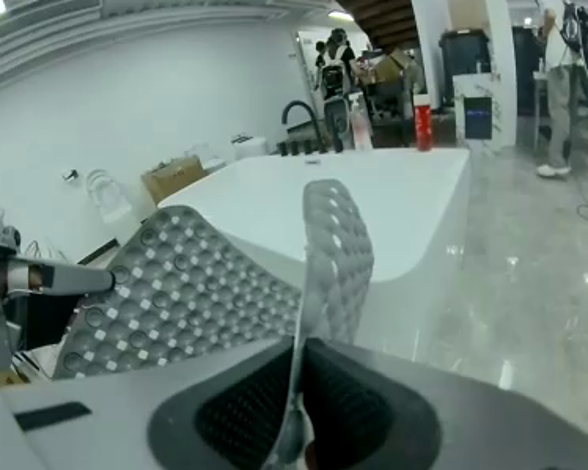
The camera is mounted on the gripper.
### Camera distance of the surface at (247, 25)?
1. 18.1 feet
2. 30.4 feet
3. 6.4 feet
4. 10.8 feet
4

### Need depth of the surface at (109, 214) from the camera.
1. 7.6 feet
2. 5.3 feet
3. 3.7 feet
1

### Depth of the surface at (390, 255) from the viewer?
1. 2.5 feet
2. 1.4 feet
2

